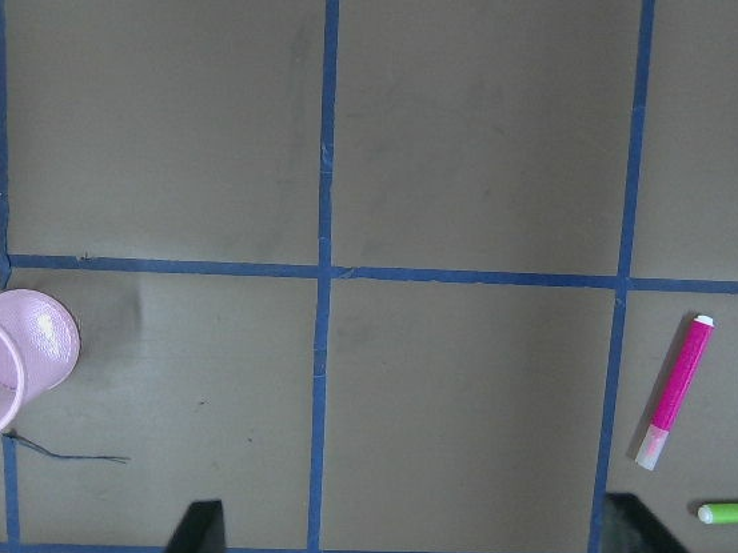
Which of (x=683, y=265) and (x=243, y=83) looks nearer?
(x=243, y=83)

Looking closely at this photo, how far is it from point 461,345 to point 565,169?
0.528ft

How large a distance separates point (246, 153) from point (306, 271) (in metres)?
0.101

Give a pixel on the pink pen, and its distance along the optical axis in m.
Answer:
[677, 392], 0.500 m

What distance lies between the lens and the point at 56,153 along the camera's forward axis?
18.34 inches

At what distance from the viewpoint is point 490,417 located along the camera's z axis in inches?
19.92

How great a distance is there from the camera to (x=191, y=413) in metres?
0.495

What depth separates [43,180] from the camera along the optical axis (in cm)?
46.8

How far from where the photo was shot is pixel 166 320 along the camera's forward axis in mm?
485

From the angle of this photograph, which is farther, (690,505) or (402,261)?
(690,505)

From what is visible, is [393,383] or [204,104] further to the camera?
[393,383]

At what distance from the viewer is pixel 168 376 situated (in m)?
0.491

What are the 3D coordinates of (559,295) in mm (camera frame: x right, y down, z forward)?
(153, 15, 495)

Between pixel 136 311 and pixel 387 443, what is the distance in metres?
0.227

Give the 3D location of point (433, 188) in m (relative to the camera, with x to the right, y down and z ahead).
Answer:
(0.050, -0.068, 0.481)

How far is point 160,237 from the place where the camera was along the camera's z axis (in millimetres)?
477

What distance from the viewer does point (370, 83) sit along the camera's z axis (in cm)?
46.8

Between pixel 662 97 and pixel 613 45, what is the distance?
2.21 inches
